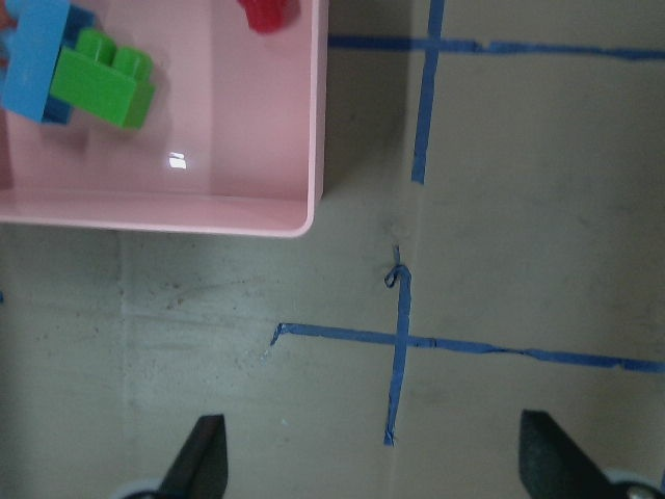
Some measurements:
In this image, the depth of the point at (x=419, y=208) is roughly thirty-nine centimetres.
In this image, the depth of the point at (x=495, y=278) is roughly thirty-nine centimetres.
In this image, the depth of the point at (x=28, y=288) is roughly forty-five centimetres.
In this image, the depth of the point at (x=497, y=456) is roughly forty-three centimetres.
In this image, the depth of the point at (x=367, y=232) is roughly forty centimetres.
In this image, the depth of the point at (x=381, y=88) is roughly thirty-seven centimetres.
